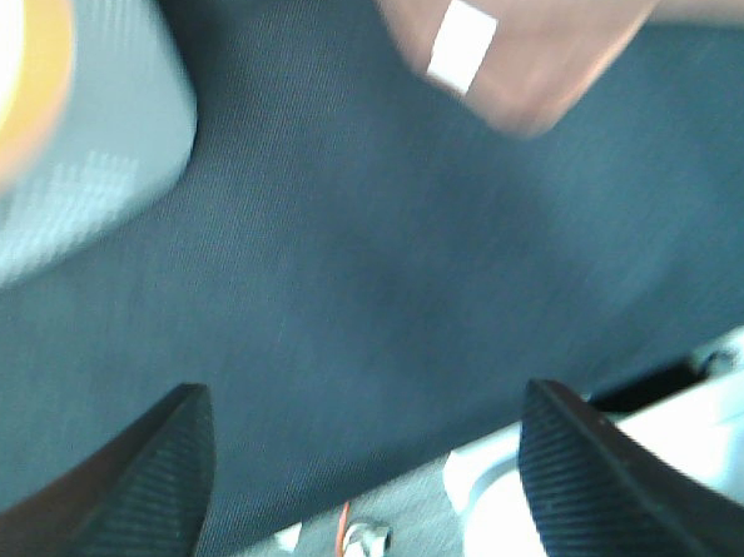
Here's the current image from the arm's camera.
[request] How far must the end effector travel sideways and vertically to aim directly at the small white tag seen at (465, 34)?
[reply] Needs 2 inches to the right and 3 inches up to point at the small white tag seen at (465, 34).
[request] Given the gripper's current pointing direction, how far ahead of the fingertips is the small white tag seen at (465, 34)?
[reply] I'd say 10 inches.
